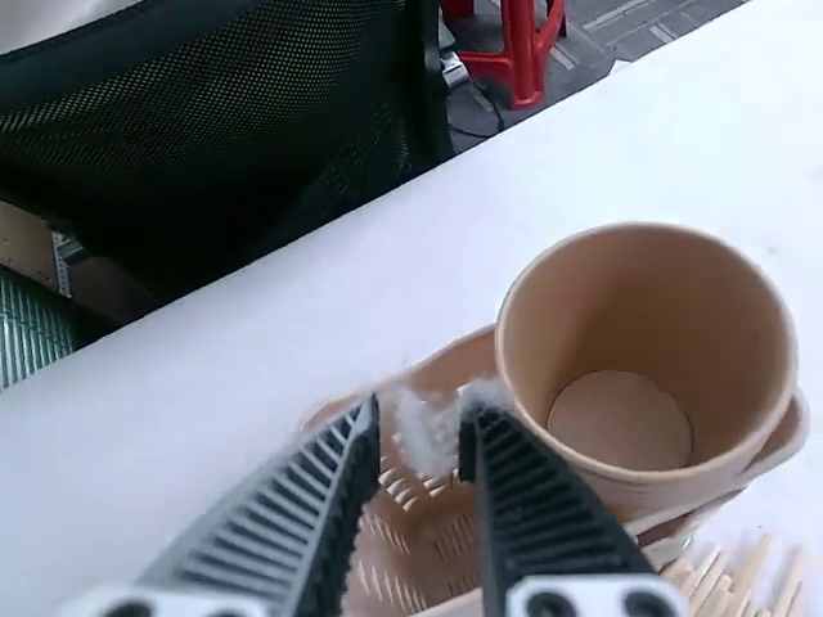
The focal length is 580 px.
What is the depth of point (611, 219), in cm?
39.8
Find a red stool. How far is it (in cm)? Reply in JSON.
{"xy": [518, 64], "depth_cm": 135.9}
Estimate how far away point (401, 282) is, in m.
0.41
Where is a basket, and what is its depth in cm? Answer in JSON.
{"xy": [435, 553], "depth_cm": 30.0}
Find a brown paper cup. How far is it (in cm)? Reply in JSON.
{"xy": [647, 350], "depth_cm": 22.3}
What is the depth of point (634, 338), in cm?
22.2
